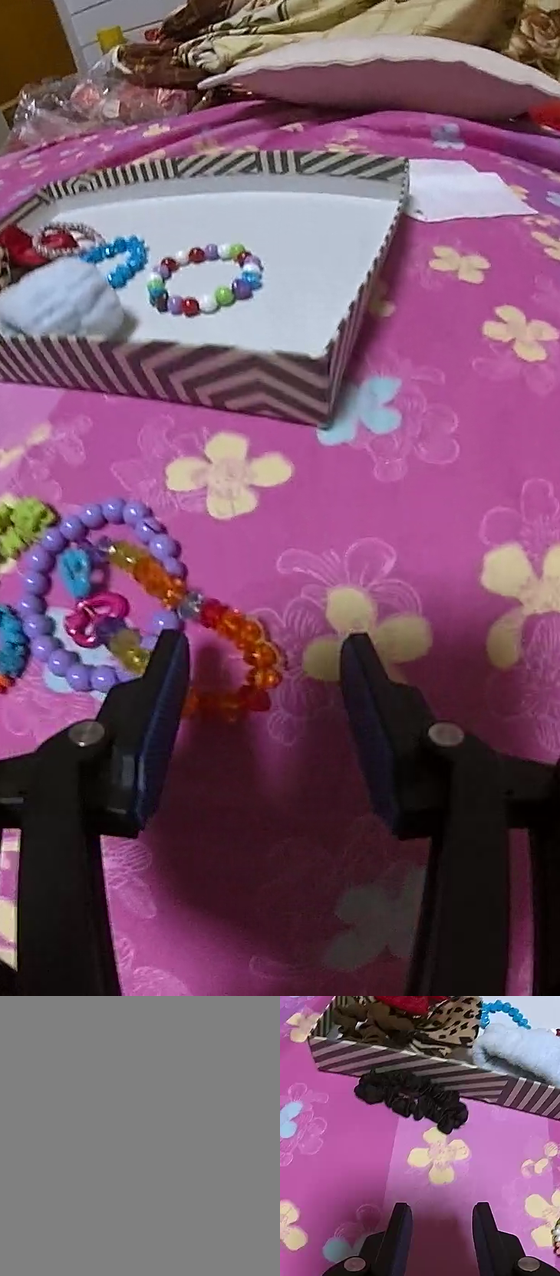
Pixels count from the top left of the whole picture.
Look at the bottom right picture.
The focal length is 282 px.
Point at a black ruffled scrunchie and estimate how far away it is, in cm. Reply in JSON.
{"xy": [411, 1100], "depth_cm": 19.3}
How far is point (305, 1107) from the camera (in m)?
0.190
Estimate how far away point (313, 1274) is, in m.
0.140
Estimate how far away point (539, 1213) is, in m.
0.180
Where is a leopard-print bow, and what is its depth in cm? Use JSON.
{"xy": [450, 1022], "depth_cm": 21.5}
